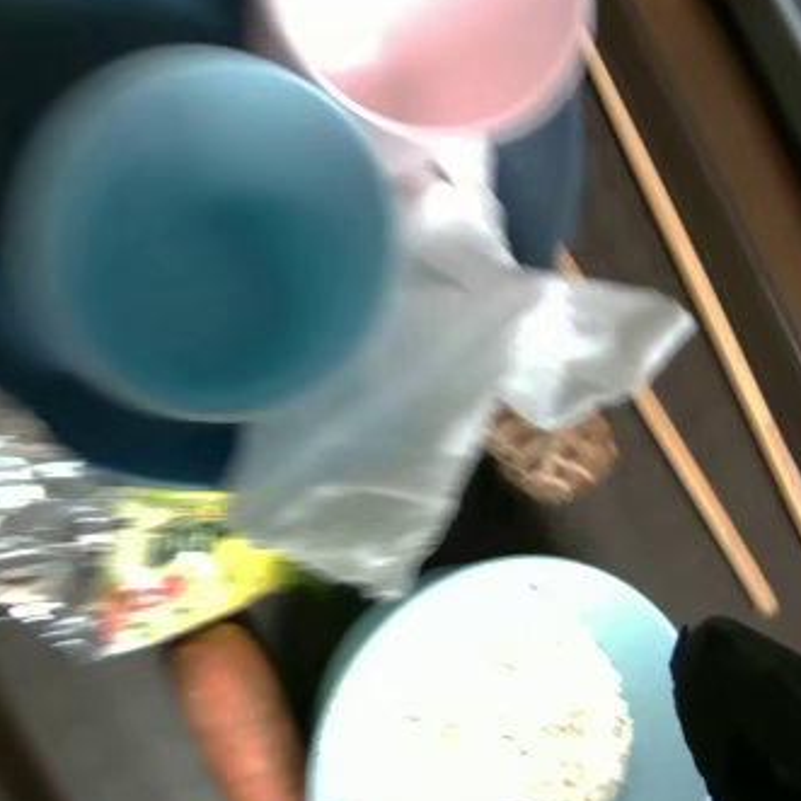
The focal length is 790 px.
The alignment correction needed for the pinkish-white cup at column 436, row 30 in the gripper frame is 31 mm to the right and 65 mm up.
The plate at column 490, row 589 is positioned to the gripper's right.
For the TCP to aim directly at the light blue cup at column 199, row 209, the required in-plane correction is 24 mm to the left and 31 mm up.
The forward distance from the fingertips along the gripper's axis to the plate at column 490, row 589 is 111 mm.
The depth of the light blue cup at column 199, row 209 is 171 mm.
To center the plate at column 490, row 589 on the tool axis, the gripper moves 53 mm to the right and 85 mm down.
